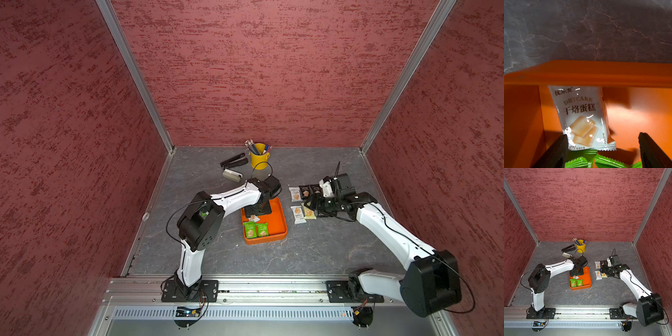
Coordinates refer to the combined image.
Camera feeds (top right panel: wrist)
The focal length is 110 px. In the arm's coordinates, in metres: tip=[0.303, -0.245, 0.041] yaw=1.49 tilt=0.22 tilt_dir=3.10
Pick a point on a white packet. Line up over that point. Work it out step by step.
White packet: at (583, 115)
Spot straight below the gripper: (604, 129)
Offset right in the image ≈ -0.019 m
Offset up in the image ≈ 0.015 m
Image right, in the arm's axes = (cos(yaw), sin(yaw)) = (cos(1.49), sin(1.49)) = (0.081, 0.997)
Image up, in the arm's axes = (-sin(yaw), cos(yaw)) = (-0.997, 0.081)
Move = offset right * image right + offset up * image up = -0.019 * (0.081, 0.997) + 0.015 * (-0.997, 0.081) = (-0.016, -0.018) m
Target = tip + move = (0.303, -0.245) + (-0.016, -0.018) = (0.287, -0.263) m
Length of the move = sqrt((-0.016)^2 + (-0.018)^2) = 0.024 m
Lined up before moving (within 0.02 m)? 0.024 >= 0.02, so no
